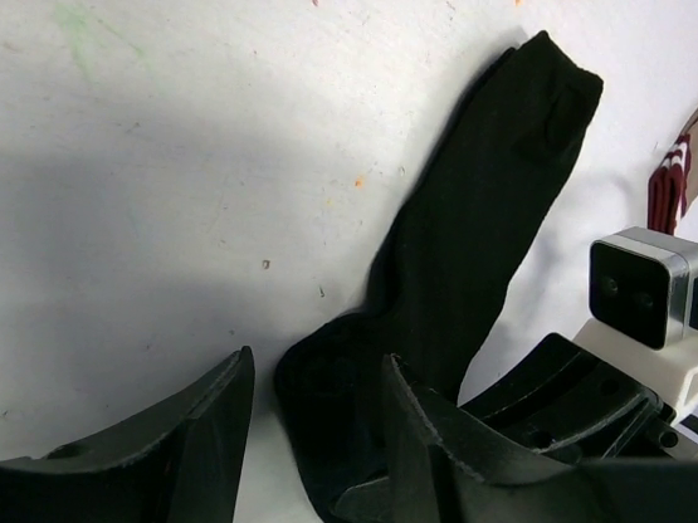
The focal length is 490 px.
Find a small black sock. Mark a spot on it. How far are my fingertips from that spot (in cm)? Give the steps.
Where the fingertips would meet: at (315, 363), depth ≈ 14.9 cm
Small black sock: at (460, 235), depth ≈ 20.7 cm
Forward = object depth - fingertip depth = 20.7 - 14.9 = 5.8 cm
Right of the fingertips ≈ 5.9 cm
Down from the fingertips ≈ -4.7 cm
Straight-line distance = sqrt(forward^2 + right^2 + down^2) = sqrt(5.8^2 + 5.9^2 + (-4.7)^2) = 9.5 cm
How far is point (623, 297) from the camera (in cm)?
21.2
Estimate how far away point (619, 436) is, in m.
0.183
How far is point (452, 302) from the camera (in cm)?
21.6
